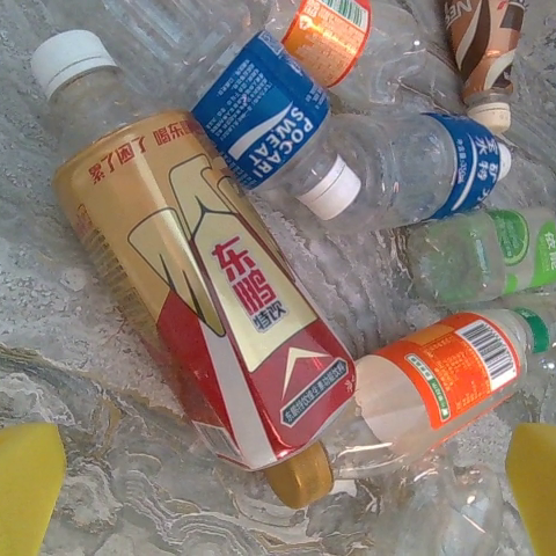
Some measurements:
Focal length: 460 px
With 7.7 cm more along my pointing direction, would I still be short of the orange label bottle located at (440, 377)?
yes
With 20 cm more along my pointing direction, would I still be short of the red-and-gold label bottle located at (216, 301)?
no
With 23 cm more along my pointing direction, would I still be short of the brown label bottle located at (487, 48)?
yes
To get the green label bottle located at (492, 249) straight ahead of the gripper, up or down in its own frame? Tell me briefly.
The gripper should go down.
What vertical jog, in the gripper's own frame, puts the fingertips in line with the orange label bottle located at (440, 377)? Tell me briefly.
Move the gripper 7.2 cm down.
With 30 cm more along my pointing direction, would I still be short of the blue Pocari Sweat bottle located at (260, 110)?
no
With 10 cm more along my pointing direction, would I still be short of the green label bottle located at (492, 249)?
yes
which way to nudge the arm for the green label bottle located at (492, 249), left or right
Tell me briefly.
Right, I think.
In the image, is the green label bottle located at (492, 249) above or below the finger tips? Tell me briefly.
In the image, the green label bottle located at (492, 249) is above the finger tips.
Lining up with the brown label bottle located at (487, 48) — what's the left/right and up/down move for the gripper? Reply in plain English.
15.9 cm right and 8.3 cm up to line up with the brown label bottle located at (487, 48).
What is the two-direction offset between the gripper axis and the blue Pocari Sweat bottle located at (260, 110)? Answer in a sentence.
It's 1.1 cm left and 5.3 cm up in the gripper's frame.
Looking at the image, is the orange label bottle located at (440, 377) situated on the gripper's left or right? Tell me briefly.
Right, judging by the image.
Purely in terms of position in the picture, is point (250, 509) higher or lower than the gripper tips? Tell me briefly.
In the picture, point (250, 509) appears lower than the gripper tips.
